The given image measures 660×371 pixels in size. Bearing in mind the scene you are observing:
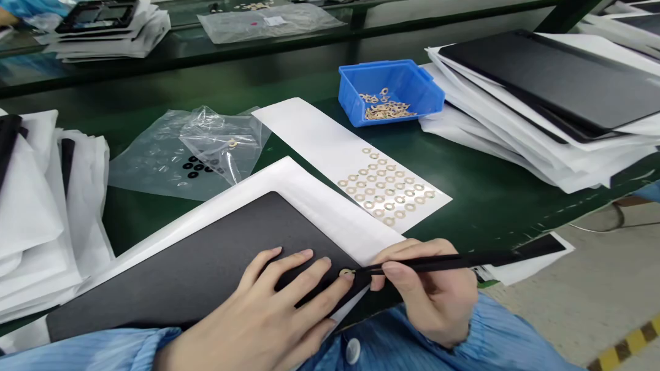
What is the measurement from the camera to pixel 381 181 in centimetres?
26.0

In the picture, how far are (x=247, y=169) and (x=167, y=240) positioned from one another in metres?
0.138

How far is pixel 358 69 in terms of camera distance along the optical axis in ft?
1.019

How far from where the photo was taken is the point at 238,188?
21.0 cm

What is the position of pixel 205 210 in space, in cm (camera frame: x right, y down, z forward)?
(-13.4, 3.6, 19.3)

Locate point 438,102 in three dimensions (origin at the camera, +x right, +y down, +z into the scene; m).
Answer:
(0.150, -0.154, 0.284)

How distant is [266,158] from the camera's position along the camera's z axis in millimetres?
271

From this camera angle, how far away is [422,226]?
231 mm

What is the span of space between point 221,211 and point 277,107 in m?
0.255

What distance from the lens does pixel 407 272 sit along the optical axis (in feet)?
0.449

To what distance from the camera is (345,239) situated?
19.6cm

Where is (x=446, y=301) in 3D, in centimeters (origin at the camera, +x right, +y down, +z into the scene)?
(7.8, 10.4, 13.6)

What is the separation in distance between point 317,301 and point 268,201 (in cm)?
13.2

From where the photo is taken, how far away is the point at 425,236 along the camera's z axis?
0.223m

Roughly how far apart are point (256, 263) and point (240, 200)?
0.297 ft

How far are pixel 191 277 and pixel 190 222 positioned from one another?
0.224 ft

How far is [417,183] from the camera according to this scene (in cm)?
26.3

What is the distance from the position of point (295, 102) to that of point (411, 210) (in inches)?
11.94
